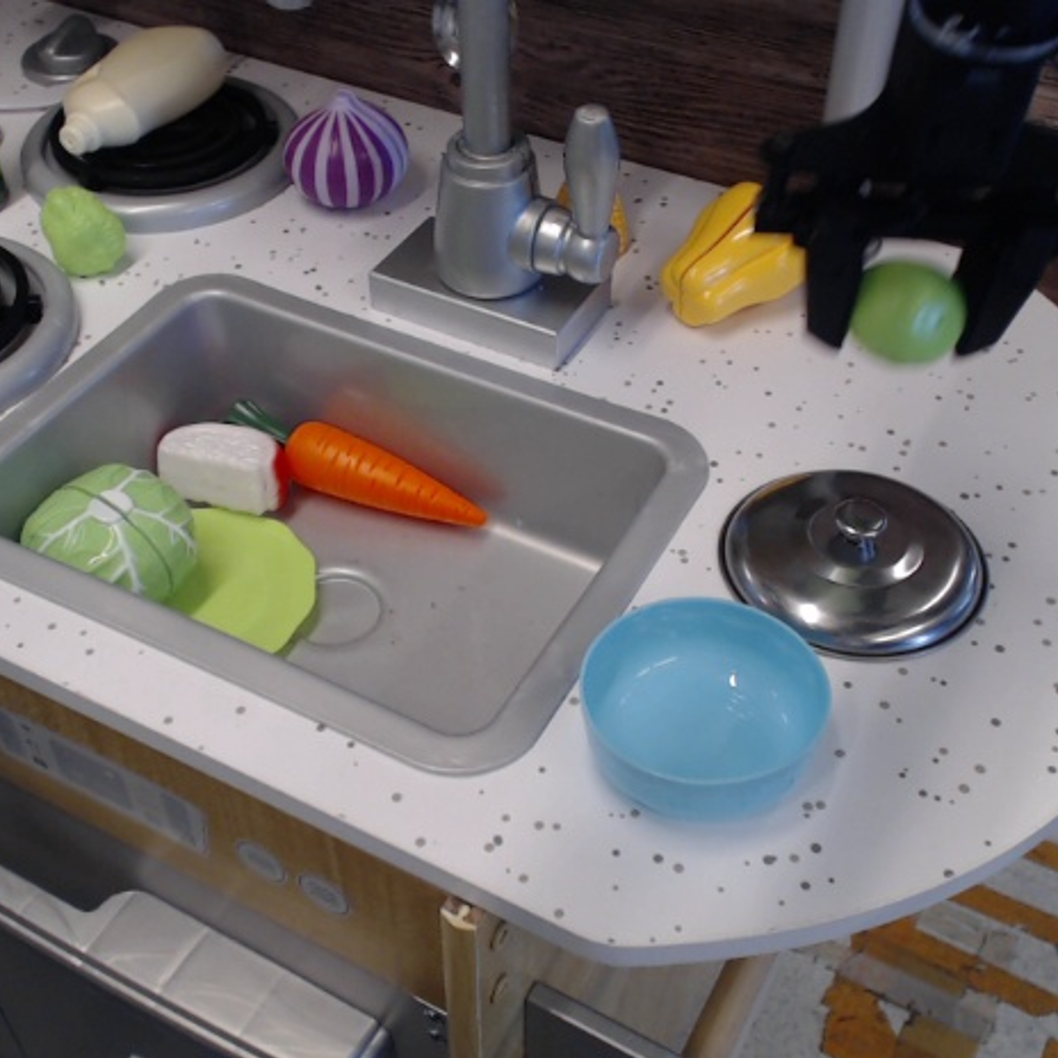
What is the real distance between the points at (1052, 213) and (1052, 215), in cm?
0.1
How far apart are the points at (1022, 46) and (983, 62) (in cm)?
1.1
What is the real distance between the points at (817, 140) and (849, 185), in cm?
1.8
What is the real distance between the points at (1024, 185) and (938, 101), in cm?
4.1
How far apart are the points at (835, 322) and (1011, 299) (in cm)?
5.1
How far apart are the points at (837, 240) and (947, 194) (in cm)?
3.2
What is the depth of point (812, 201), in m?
0.406
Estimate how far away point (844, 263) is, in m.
0.403
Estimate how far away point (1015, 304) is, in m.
0.412
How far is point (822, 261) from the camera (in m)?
0.403
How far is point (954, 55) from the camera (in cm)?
34.4
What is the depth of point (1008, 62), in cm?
34.1
